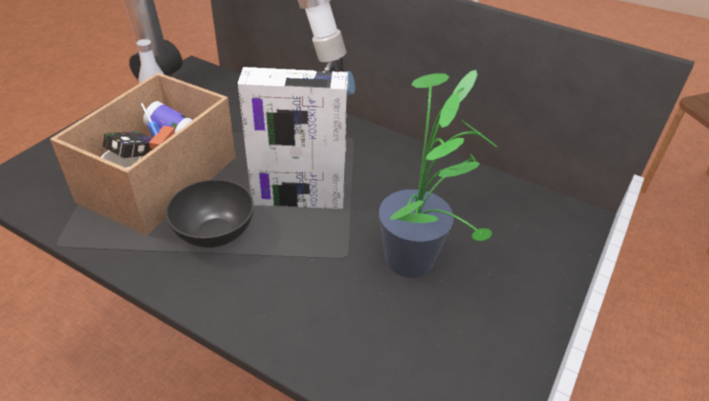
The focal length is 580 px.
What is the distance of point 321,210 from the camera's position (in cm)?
127.5

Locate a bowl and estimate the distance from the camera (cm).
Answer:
[211,212], 124.6 cm

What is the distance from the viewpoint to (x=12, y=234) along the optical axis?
2169 mm

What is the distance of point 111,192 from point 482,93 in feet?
2.915

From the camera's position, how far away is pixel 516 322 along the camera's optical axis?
1072 mm

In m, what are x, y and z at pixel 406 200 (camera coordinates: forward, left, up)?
(1.120, -0.101, 0.000)

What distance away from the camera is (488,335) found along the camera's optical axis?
104.9 centimetres

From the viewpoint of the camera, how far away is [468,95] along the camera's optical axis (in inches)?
57.82

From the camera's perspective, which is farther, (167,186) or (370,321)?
(167,186)

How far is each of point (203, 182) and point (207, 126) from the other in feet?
0.410

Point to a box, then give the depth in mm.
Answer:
[128,144], 1189 mm

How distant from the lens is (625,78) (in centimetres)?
123.4

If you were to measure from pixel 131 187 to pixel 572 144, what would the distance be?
100.2cm

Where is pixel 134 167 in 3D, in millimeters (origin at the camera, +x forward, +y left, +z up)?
(1100, 413, 63)

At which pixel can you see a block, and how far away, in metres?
(162, 136), 1.230 metres

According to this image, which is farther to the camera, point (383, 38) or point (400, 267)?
point (383, 38)

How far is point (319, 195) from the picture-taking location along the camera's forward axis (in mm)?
1254

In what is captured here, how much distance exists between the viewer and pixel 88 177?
3.846 ft

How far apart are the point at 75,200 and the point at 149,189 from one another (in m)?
0.218

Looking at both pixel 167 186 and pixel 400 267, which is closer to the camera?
pixel 400 267
